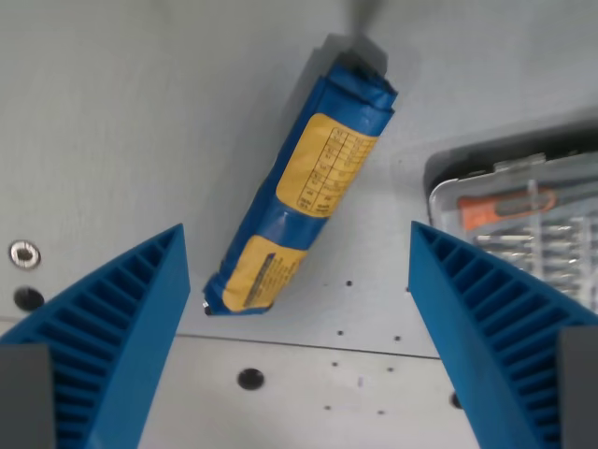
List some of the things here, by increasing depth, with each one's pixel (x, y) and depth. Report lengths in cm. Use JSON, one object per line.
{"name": "blue battery pack", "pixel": [344, 116], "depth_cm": 26.2}
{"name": "silver drill bit", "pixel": [546, 228], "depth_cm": 30.6}
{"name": "silver drill bit", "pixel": [506, 238], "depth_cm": 30.8}
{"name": "silver drill bit", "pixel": [552, 244], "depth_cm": 31.1}
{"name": "silver drill bit", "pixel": [508, 254], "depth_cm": 31.3}
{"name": "silver drill bit", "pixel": [558, 277], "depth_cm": 32.3}
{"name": "silver drill bit", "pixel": [574, 292], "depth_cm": 32.9}

